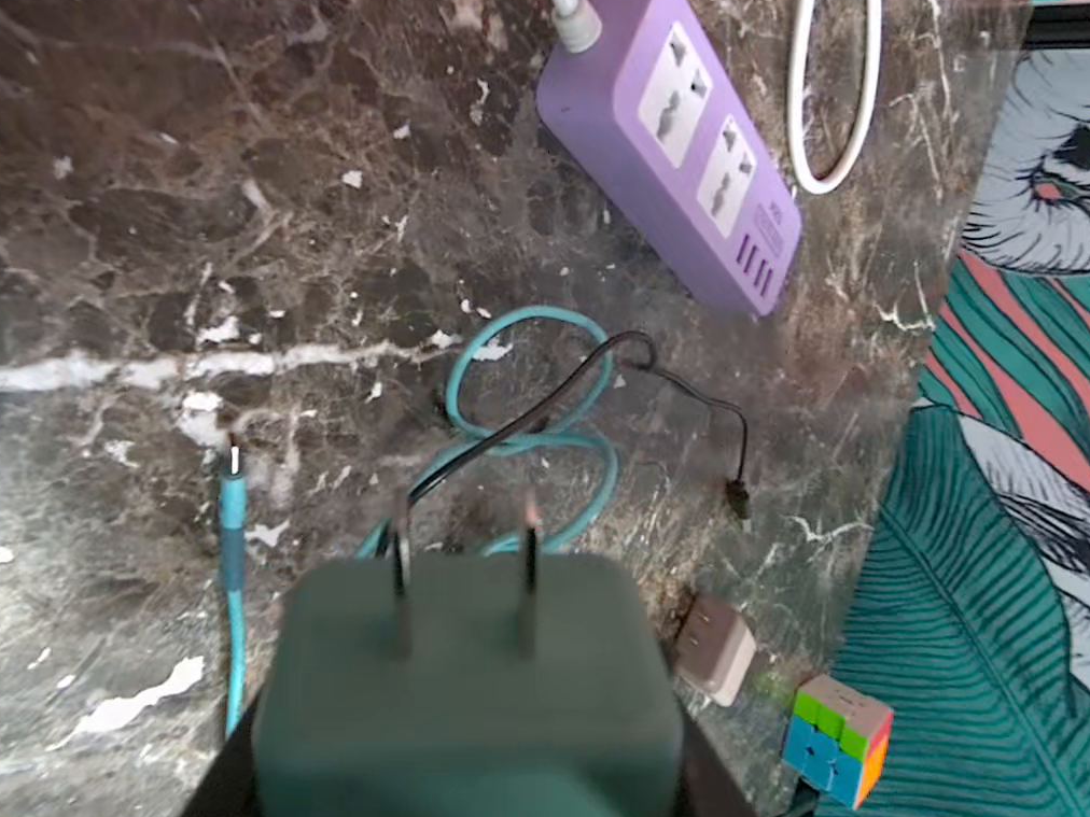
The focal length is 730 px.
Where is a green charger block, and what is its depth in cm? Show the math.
Position in the image: (465, 774)
Endpoints: (256, 761), (680, 757)
Apparent size = sqrt((680 - 256)**2 + (761 - 757)**2) = 424 px
Real size ~ 3.9 cm
Depth = focal length * real size / apparent size = 730 * 3.9 / 424 = 6.7 cm
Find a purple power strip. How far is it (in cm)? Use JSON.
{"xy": [638, 101], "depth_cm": 22.7}
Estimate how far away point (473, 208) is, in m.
0.230
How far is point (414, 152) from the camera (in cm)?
20.9
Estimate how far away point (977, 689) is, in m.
0.622
